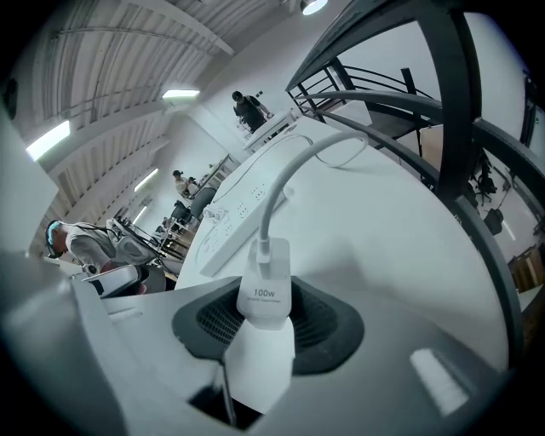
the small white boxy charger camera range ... 78mm
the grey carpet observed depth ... Not in the image
